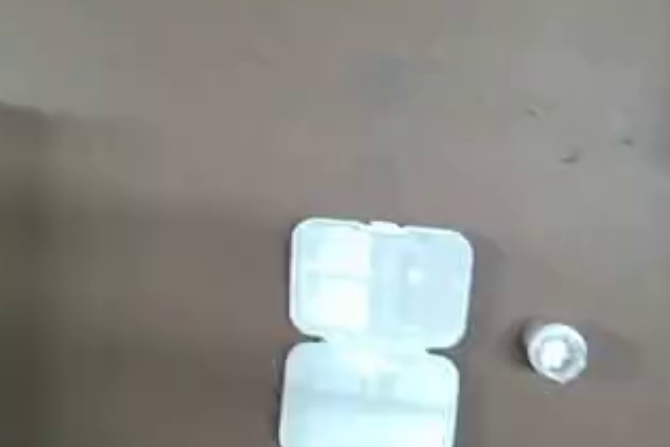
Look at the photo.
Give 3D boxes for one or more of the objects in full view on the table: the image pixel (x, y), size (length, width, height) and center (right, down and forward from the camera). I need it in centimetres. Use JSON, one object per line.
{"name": "small white cap", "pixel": [558, 352], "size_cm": [3.4, 3.0, 4.4], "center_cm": [13.2, 7.6, 49.2]}

